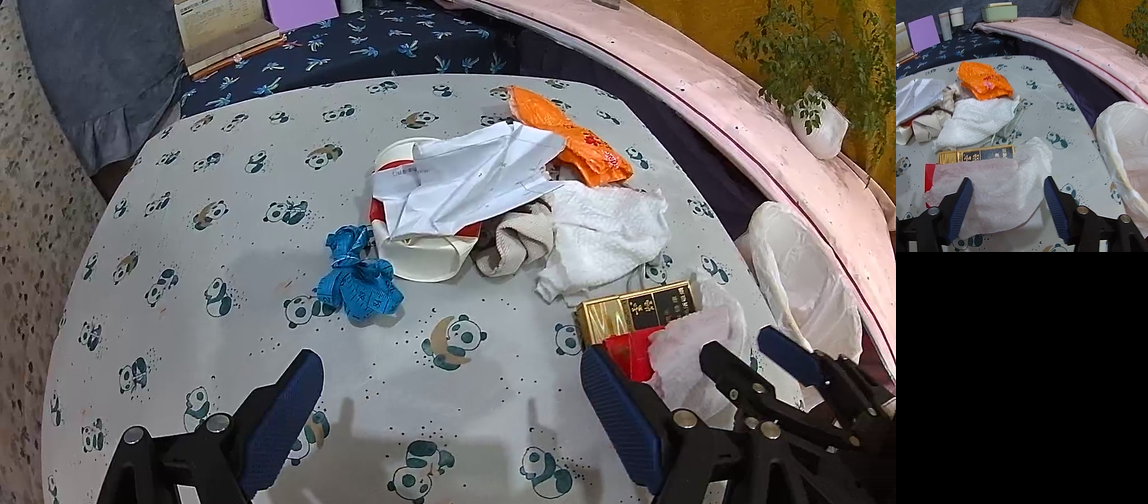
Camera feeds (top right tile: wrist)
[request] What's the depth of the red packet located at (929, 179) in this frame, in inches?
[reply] ~5 inches
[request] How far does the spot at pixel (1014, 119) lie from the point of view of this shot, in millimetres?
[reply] ~231 millimetres
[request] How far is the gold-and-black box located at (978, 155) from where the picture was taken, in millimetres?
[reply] ~168 millimetres
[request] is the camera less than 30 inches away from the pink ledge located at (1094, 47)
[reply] Yes
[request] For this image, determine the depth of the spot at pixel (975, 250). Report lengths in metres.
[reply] ~0.11 metres
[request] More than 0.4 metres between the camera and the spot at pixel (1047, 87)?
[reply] No
